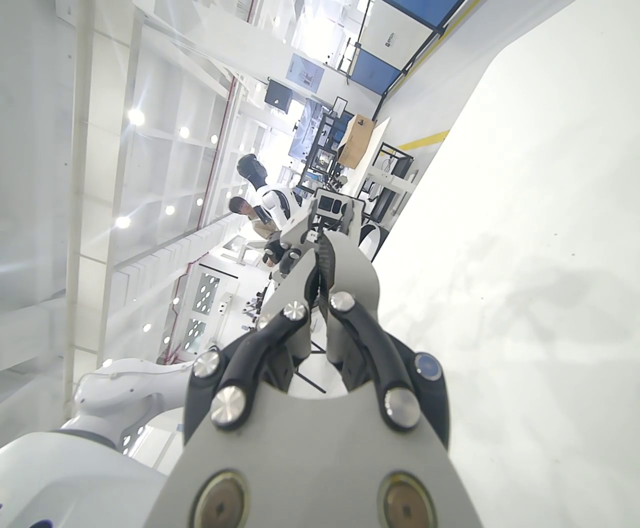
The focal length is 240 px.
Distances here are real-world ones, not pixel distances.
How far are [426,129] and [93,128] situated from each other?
13.362ft

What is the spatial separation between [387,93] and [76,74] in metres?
4.990

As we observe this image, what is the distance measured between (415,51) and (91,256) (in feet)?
18.856

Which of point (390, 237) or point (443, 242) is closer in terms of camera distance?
point (443, 242)

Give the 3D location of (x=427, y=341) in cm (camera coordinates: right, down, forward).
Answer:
(14.8, 12.7, 32.1)

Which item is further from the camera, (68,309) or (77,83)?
(68,309)

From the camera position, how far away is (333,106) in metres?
4.347

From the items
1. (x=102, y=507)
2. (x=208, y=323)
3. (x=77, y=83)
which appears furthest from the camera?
(x=208, y=323)

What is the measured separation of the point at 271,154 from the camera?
17.616 ft

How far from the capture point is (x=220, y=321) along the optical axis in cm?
534.6

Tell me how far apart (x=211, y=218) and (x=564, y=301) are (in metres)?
6.246

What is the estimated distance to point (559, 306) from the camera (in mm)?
195

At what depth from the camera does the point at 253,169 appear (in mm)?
1729

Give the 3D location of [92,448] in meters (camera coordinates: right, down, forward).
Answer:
(-0.334, 0.282, 0.313)

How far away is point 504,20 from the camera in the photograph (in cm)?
162.7

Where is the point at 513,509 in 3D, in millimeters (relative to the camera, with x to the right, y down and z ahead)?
(144, 198, 169)

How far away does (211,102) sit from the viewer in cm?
452.4

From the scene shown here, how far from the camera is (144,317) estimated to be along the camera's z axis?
462.8 cm

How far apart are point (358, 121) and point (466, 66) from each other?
1179 mm

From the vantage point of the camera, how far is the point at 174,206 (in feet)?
15.045

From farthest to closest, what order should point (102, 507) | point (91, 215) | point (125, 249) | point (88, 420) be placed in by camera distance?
point (125, 249) → point (91, 215) → point (88, 420) → point (102, 507)

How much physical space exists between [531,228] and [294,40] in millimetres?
6632

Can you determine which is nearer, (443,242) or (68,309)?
(443,242)
